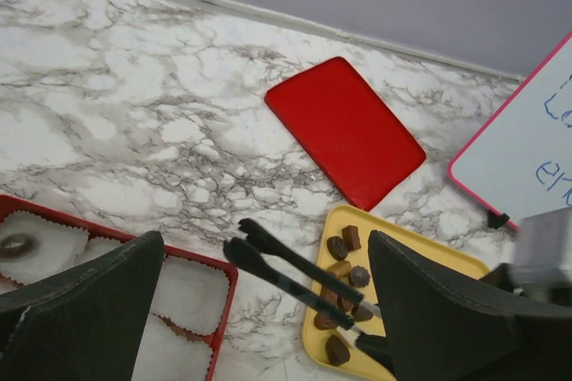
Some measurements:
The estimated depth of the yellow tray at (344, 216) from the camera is 0.51 meters.
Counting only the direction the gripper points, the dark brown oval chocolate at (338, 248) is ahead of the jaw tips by 0.17 meters.
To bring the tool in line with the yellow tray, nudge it right.
